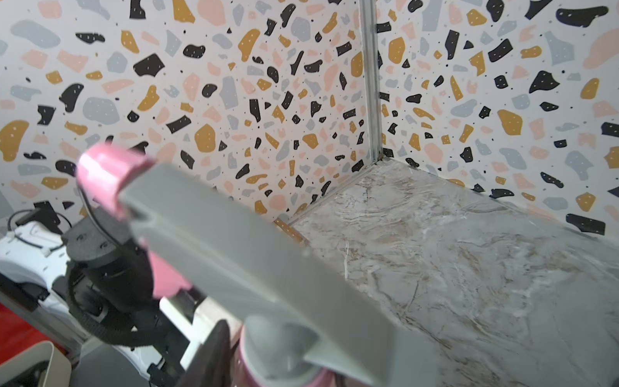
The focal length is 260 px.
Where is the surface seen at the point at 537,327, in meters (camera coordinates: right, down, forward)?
(0.372, 0.204, 0.480)

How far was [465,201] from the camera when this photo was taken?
2.367 ft

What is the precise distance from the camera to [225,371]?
0.277 feet

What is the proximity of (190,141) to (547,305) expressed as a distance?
2.502ft

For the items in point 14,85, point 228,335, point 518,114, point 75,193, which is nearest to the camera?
point 228,335

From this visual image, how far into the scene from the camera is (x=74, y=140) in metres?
0.468

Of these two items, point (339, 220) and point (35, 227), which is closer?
point (35, 227)

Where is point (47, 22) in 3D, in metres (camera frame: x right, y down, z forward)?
(-0.452, -0.275, 0.391)

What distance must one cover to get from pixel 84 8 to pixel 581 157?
964 millimetres

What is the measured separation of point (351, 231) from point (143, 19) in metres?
0.647

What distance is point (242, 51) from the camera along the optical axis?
1.969 feet

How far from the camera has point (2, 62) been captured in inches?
14.74

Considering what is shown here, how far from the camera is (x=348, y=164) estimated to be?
0.939 metres

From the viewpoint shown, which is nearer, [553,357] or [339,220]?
[553,357]

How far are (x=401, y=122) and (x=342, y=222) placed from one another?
0.361m

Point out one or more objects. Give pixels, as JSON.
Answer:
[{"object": "pink-and-grey nozzle", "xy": [237, 258]}]

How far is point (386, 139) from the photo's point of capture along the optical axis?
0.933 metres

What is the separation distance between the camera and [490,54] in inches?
22.96
